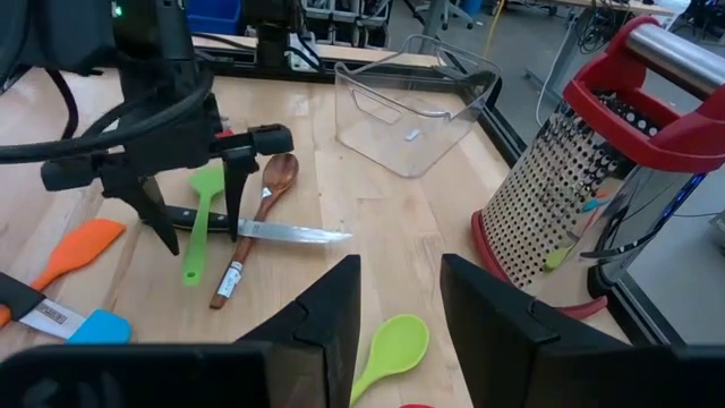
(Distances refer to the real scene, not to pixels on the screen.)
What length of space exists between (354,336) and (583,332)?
48 millimetres

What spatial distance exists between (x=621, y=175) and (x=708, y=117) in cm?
5.9

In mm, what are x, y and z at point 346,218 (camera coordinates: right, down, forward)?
(-21, 14, 437)

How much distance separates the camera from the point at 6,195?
1.242 feet

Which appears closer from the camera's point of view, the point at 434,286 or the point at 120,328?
the point at 120,328

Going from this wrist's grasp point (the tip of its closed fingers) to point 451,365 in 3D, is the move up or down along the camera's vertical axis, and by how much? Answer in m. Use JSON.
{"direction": "down", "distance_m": 0.123}

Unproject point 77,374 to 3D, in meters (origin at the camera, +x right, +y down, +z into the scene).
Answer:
(-0.028, 0.016, 0.036)

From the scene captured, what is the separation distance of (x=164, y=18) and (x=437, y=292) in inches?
13.14

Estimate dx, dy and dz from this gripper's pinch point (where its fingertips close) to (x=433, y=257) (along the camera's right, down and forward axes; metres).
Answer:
(0.068, 0.039, 0.304)

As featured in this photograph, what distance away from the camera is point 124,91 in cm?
26.3

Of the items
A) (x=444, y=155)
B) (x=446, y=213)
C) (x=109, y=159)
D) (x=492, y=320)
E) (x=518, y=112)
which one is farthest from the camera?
(x=518, y=112)

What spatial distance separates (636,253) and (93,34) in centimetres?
43.4

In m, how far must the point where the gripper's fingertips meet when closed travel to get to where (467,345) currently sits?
0.031

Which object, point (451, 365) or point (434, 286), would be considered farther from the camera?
point (434, 286)

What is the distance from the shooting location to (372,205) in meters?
0.459

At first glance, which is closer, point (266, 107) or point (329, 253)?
point (329, 253)

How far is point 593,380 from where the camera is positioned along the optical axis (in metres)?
0.045

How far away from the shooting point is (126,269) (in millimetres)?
341

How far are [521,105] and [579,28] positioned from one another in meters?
0.651

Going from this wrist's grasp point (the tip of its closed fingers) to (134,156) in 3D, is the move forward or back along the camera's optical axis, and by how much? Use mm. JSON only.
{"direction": "forward", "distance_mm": 138}

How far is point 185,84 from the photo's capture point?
10.61 inches

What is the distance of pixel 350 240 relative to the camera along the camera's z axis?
41.2cm

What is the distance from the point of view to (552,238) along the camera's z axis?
327mm

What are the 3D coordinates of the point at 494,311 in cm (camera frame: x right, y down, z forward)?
(2.5, 2.0, 7.0)

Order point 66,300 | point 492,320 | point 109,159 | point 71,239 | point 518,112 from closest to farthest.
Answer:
1. point 492,320
2. point 109,159
3. point 66,300
4. point 71,239
5. point 518,112

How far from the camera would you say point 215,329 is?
314 mm

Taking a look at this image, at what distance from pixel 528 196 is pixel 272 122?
1.245 feet
